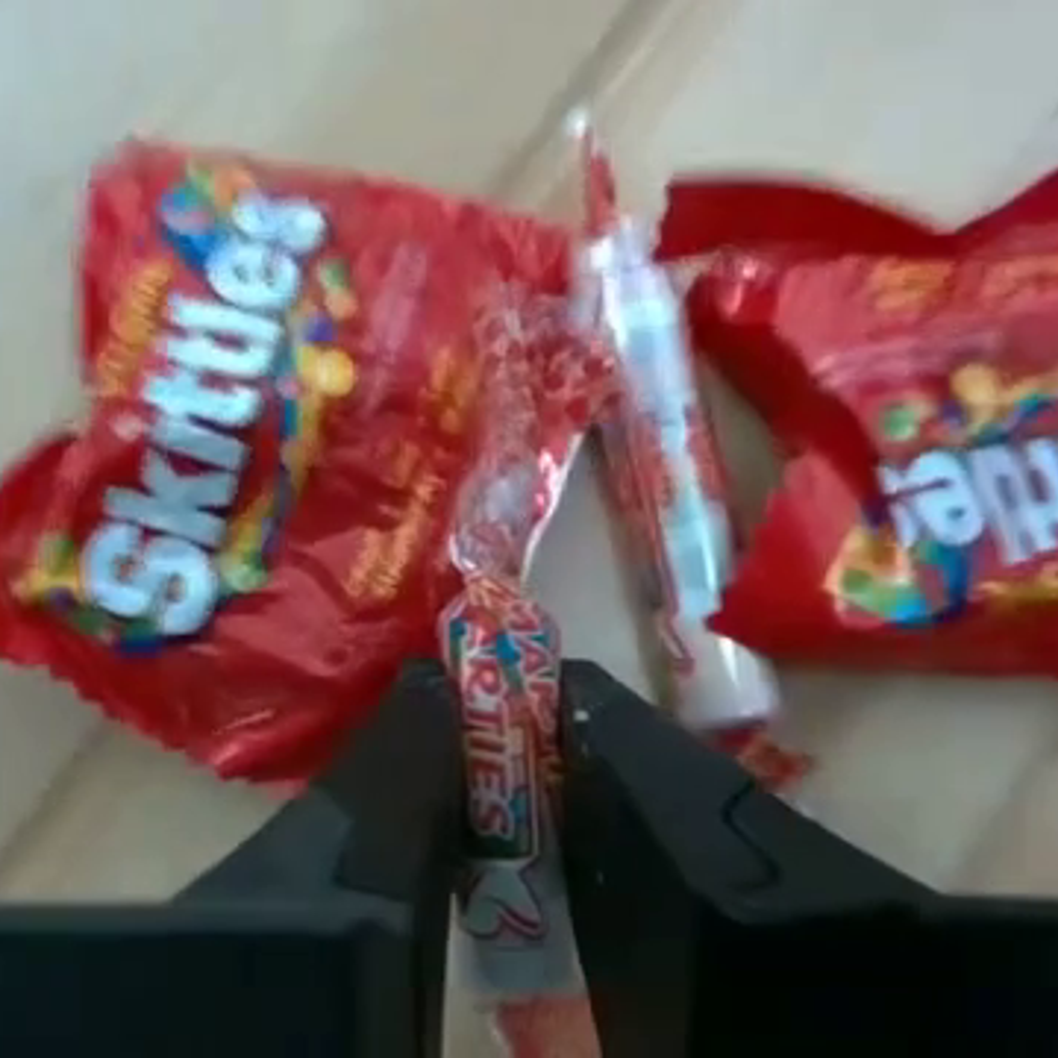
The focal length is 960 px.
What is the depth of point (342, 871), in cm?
6.1
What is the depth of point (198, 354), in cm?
11.3
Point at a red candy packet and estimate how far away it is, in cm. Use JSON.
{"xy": [1027, 515], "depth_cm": 10.7}
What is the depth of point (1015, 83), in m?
0.135
